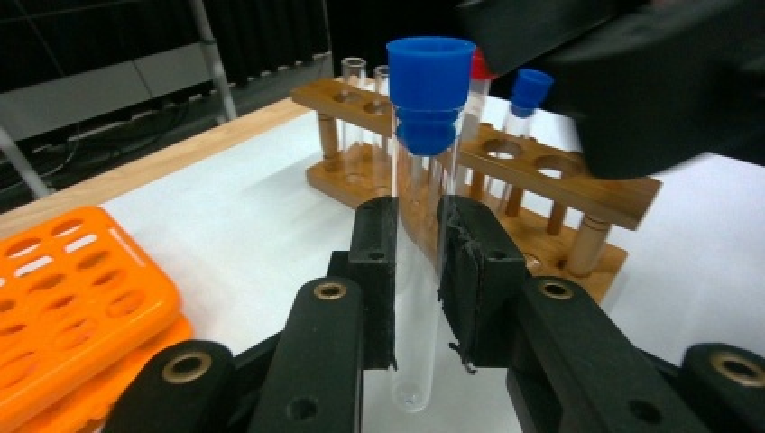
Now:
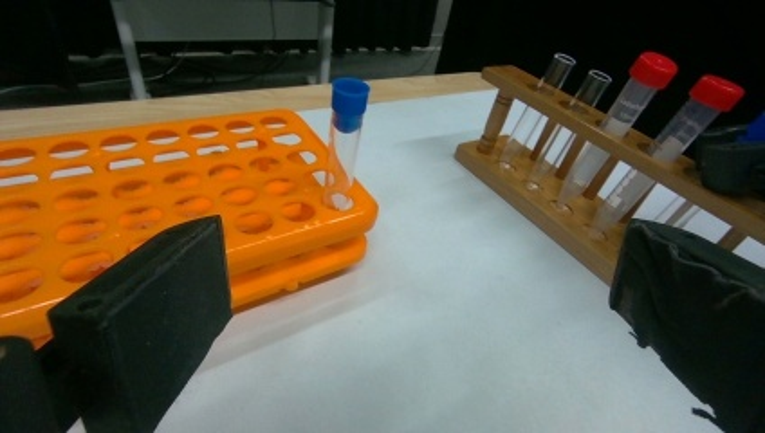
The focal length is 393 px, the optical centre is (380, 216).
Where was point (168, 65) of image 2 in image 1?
[67, 153]
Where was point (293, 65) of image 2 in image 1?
[199, 111]
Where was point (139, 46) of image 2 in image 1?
[25, 143]
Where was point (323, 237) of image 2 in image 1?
[113, 351]
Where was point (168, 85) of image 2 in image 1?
[73, 173]
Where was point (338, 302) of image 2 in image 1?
hidden
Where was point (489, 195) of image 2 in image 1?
[346, 213]
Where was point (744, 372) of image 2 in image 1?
on the gripper
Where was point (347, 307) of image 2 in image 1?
hidden
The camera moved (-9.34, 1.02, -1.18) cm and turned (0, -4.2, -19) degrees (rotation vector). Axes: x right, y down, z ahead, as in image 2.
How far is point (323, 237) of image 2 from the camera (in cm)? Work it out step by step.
Same point in image 1: (113, 351)
Lens distortion: small
Corrected for the turn = (113, 351) rotated by (0, 4.2, 19) degrees = (125, 259)
Shift in x = 125 - 323 = -198 px
Pixels from centre = 125 - 380 = -255 px
Depth = (focal length * move right - pixels from centre * move ahead) / shift = (393 * (-9.34) - (-255) * (-1.18)) / (-198) = (-3670.62 - 300.9) / (-198) = -3971.52 / (-198) = 20.1 cm
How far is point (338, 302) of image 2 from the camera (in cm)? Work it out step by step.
Same point in image 1: hidden, so can't triangulate
Estimated depth: about 21.9 cm
